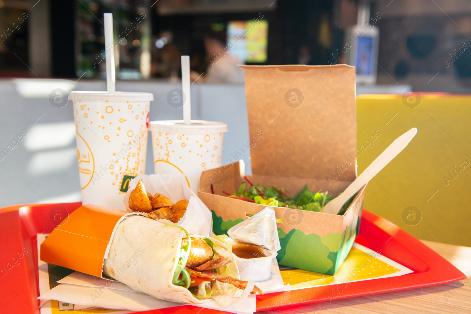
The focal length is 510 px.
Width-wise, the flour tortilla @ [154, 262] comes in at 2.5 inches.
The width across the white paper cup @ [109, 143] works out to 3.0 inches.
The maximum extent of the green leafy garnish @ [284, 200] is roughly 5.5 inches.
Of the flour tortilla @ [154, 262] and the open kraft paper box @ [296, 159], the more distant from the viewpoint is the open kraft paper box.
